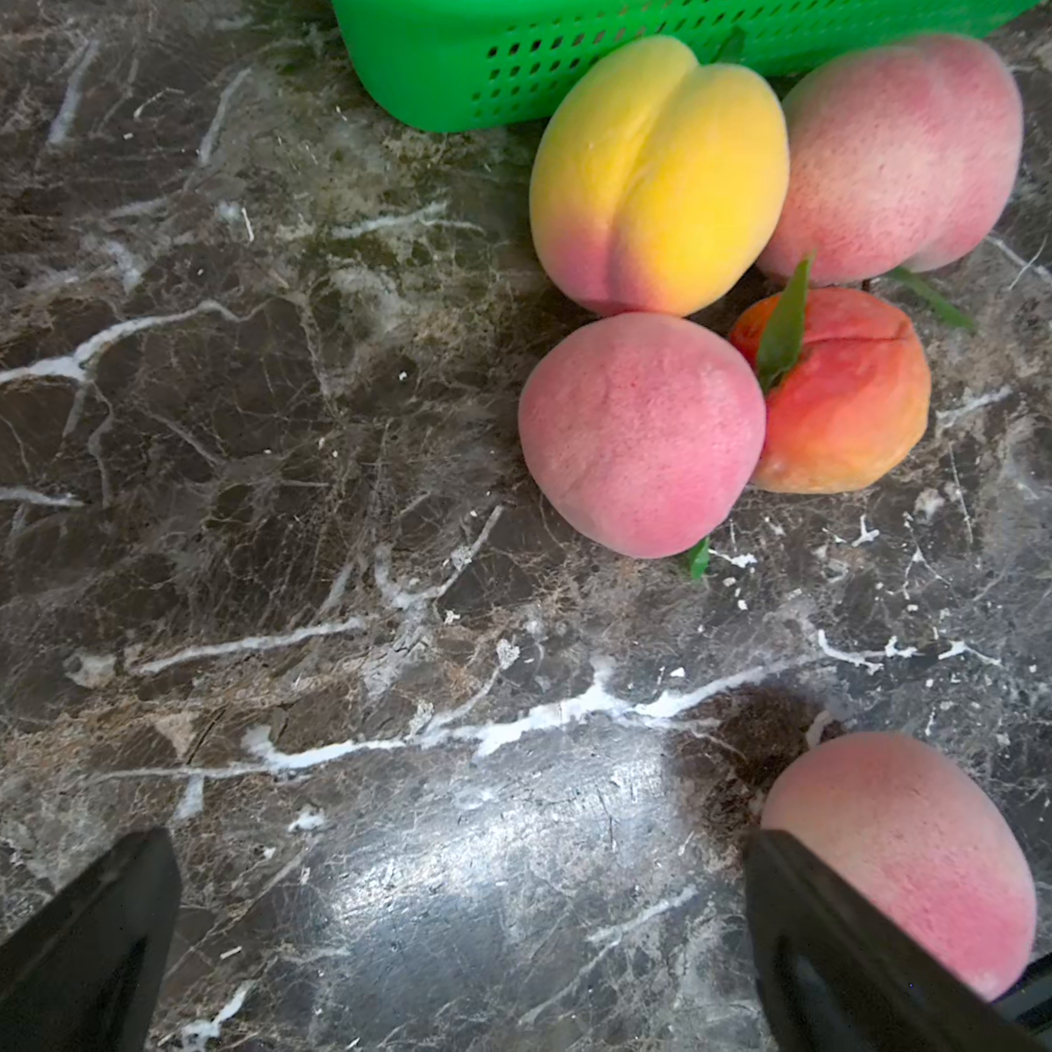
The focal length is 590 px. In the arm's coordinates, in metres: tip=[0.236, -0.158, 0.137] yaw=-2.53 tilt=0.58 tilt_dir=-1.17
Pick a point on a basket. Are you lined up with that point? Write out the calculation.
Basket: at (458, 63)
Where the gripper would land: (409, 700)
Gap right in the picture ≈ 0.013 m
Gap up in the picture ≈ 0.198 m
Picture right, in the arm's axes = (cos(yaw), sin(yaw)) = (cos(-2.53), sin(-2.53)) = (-0.819, -0.574)
Picture up, in the arm's axes = (-sin(yaw), cos(yaw)) = (0.574, -0.819)
Move = gap right × picture right + gap up × picture up = 0.013 × (-0.819, -0.574) + 0.198 × (0.574, -0.819) = (0.103, -0.170) m
Goal = tip + move = (0.236, -0.158) + (0.103, -0.170) = (0.339, -0.328) m
Distance to move = √(0.103² + (-0.170)²) = 0.199 m
Lined up (within 0.02 m)? 0.199 ≥ 0.02, so no
